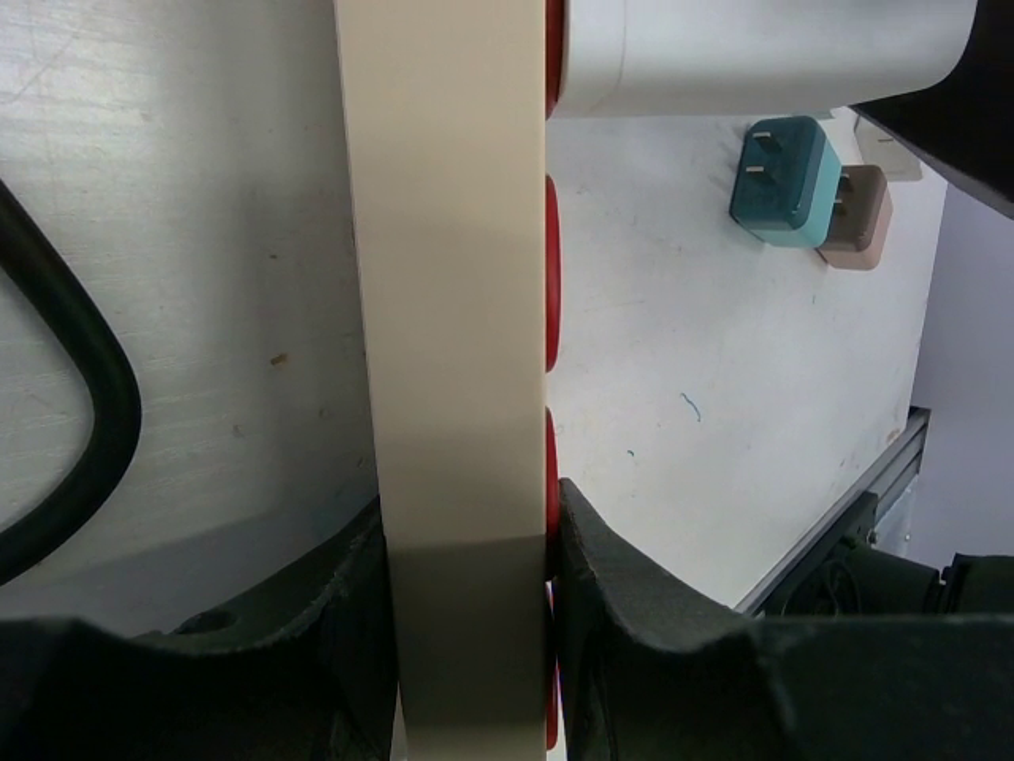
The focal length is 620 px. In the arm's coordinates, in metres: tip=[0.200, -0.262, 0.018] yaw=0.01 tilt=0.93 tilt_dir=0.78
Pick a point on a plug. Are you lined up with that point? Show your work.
Plug: pixel (789, 165)
Spot straight below the gripper: (440, 468)
Error right in the picture ≈ 0.158 m
Error up in the picture ≈ 0.084 m
Picture right, in the arm's axes = (cos(yaw), sin(yaw)) = (cos(0.01), sin(0.01)) = (1.000, 0.010)
Picture up, in the arm's axes = (-sin(yaw), cos(yaw)) = (-0.010, 1.000)
Move = error right * picture right + error up * picture up = 0.158 * (1.000, 0.010) + 0.084 * (-0.010, 1.000) = (0.157, 0.086) m
New position = tip + move = (0.200, -0.262) + (0.157, 0.086) = (0.357, -0.176) m
Distance to move = sqrt(0.157^2 + 0.086^2) = 0.179 m
Lined up (within 0.02 m)? 0.179 >= 0.02, so no
